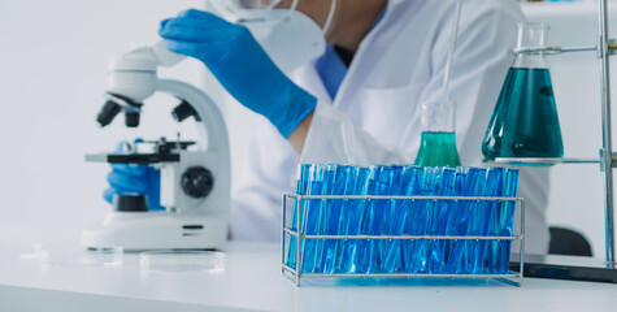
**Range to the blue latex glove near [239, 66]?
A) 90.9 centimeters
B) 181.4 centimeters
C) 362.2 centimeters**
B

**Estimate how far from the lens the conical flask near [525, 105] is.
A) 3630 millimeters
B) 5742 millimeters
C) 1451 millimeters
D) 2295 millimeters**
C

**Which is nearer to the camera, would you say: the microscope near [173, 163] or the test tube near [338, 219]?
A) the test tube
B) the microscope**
A

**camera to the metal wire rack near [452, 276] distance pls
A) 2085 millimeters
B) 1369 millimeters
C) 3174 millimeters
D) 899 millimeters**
B

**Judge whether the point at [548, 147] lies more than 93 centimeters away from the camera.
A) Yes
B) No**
A

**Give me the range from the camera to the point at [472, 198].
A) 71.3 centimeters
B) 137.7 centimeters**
B

